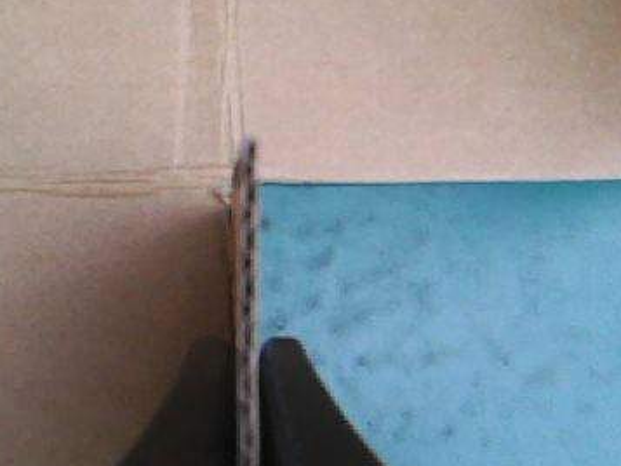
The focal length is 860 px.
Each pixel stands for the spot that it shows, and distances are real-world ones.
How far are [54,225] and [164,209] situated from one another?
2.0cm

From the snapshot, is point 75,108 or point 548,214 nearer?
point 75,108

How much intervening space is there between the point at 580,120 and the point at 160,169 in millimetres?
84

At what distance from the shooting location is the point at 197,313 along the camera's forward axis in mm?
155

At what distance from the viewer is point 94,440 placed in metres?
0.149

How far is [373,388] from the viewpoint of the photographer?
165mm

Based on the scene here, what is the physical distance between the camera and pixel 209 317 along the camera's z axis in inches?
6.12

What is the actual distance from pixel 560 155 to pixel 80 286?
0.316 feet

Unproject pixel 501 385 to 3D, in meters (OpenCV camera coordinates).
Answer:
(0.036, 0.029, 0.172)

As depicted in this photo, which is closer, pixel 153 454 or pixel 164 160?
pixel 153 454

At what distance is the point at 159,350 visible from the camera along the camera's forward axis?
15.3 cm

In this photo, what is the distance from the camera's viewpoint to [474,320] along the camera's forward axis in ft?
0.563

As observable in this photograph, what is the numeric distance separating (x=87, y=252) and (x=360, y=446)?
77 millimetres

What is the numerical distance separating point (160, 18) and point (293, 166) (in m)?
0.038

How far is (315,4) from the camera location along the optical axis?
6.56 inches

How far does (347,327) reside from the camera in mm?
165

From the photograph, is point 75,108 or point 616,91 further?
point 616,91

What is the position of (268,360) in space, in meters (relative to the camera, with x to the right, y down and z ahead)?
(-0.005, 0.016, 0.111)

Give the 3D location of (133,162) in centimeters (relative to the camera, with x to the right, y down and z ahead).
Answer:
(-3.3, -1.3, 15.5)

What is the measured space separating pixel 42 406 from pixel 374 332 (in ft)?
0.204

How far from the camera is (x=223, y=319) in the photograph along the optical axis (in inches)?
6.13

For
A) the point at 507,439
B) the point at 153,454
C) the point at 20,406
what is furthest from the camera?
the point at 507,439

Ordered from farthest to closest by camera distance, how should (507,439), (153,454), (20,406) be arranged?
(507,439) > (20,406) > (153,454)
